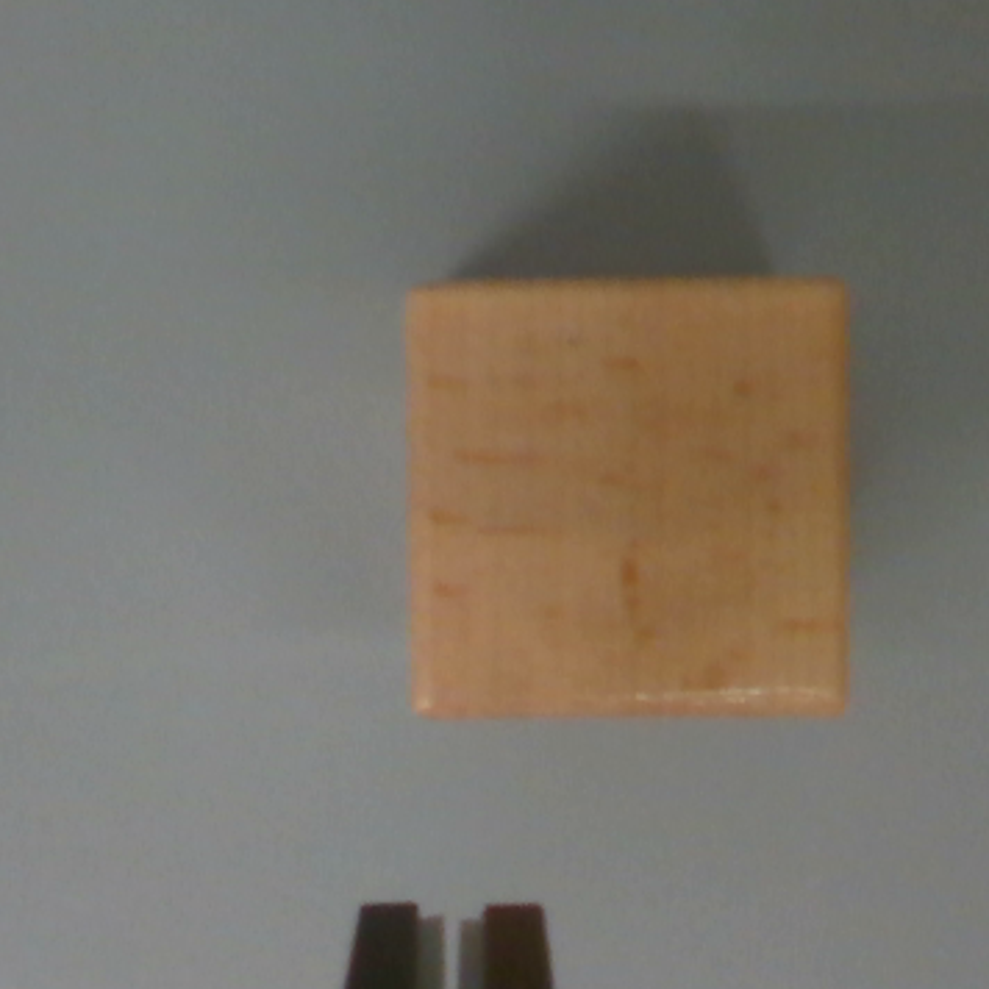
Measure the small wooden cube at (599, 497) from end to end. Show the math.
Actual span ~ 4.4 cm
Endpoints: (411, 499), (847, 495)
Span in pixels = sqrt((847 - 411)**2 + (499 - 495)**2) = 436 px
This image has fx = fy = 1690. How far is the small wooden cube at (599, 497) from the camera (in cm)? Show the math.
Depth = focal length * actual span / span in pixels = 1690 * 4.4 / 436 = 17.1 cm
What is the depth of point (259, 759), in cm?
21.5
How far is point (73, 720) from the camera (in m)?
0.22
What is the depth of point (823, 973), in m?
0.21
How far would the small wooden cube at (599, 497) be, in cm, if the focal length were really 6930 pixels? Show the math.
Depth = focal length * actual span / span in pixels = 6930 * 4.4 / 436 = 69.9 cm
